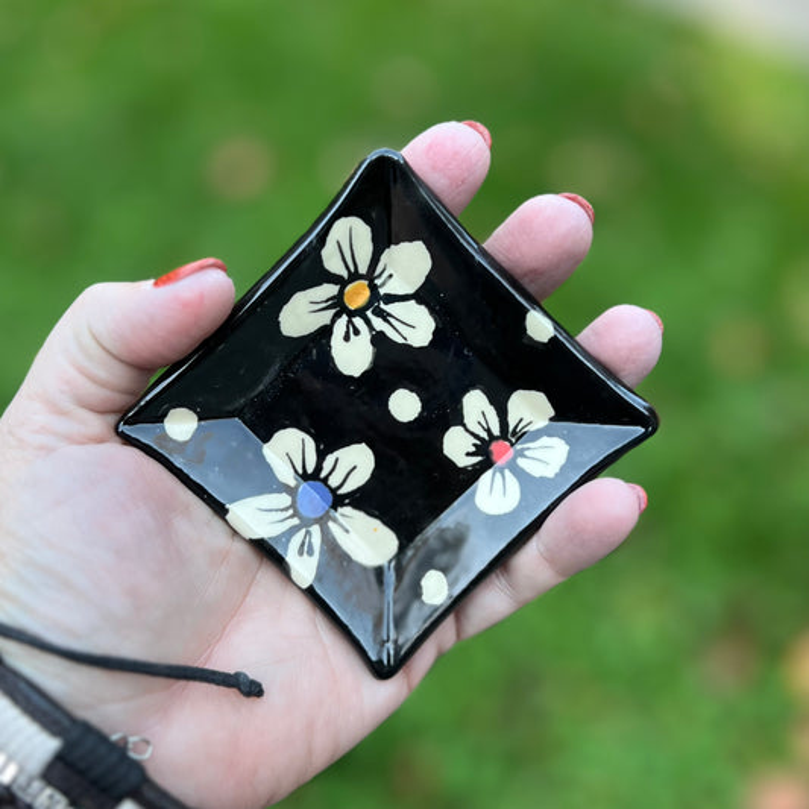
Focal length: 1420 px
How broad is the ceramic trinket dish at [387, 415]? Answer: 9.0 centimeters
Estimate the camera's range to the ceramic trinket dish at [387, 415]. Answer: 28.1 centimeters
